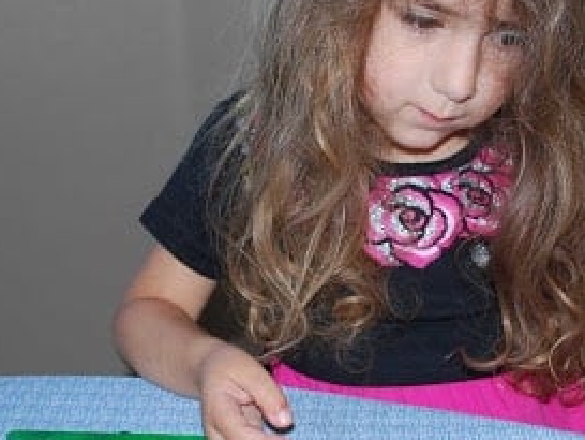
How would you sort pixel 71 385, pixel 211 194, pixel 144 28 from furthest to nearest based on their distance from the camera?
pixel 144 28 > pixel 211 194 > pixel 71 385

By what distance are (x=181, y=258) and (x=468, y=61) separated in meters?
0.37

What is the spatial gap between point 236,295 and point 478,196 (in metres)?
0.27

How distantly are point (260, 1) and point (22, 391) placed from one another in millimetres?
441

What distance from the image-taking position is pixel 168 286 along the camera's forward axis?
1132 mm

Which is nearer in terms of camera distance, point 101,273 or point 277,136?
point 277,136

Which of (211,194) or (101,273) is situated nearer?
(211,194)

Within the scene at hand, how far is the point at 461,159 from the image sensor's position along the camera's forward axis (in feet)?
3.64

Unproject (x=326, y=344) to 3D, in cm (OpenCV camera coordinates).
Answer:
(3, 12, 113)

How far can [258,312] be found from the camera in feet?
3.67

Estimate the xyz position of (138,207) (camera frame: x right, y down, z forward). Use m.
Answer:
(-0.25, -0.02, 1.94)

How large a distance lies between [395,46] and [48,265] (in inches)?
41.3

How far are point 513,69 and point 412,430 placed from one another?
0.31 metres

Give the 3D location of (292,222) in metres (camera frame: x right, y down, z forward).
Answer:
(0.00, 0.00, 1.07)

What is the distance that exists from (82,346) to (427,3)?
46.2 inches

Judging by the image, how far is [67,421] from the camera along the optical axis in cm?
89

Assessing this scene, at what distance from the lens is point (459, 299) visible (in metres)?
1.12

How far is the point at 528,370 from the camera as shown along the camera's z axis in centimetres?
109

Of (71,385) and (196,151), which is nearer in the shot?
(71,385)

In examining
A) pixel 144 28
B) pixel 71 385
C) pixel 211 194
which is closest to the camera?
pixel 71 385

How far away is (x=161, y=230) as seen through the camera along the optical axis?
114 centimetres

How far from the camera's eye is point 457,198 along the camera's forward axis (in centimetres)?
110

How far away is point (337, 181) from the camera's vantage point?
1063 mm
